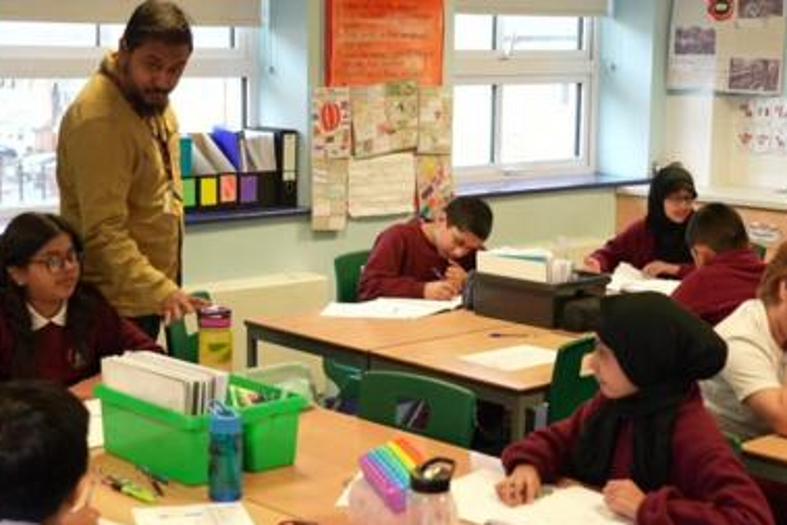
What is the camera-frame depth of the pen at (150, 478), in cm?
279.7
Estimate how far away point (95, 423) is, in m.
3.12
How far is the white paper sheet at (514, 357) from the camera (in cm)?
410.9
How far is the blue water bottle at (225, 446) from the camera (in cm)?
267.0
